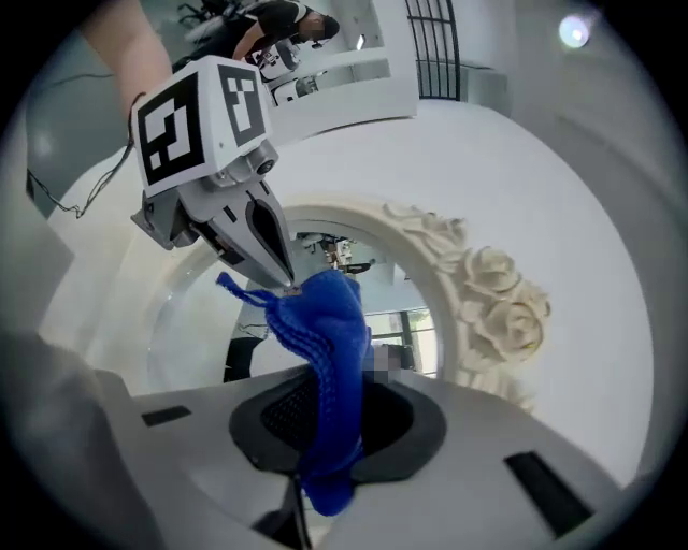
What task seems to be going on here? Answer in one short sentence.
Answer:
Two grippers seem to be handling a piece of cloth in front of a mirror.
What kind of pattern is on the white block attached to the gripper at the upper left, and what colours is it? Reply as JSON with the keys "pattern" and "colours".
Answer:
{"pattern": "square blocky fiducial markers", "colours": ["black", "white"]}
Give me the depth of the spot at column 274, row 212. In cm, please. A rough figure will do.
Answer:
15
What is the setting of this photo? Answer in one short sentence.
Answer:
It is an indoor room with white surfaces and a round mirror whose cream frame is decorated with sculpted roses.
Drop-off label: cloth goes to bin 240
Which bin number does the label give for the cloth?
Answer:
Bin 240
